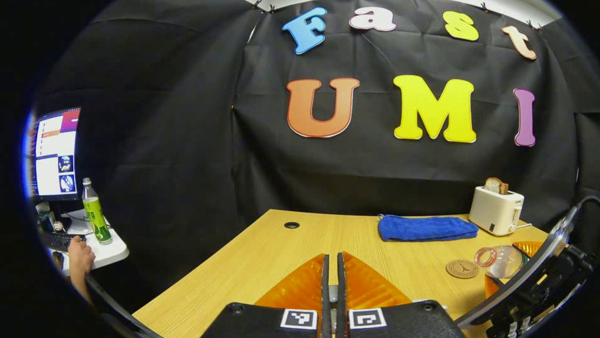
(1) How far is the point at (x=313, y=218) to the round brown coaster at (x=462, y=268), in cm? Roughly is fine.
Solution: 52 cm
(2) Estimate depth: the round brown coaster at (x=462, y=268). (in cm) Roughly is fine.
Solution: 29 cm
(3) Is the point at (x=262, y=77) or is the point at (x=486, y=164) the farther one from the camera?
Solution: the point at (x=262, y=77)
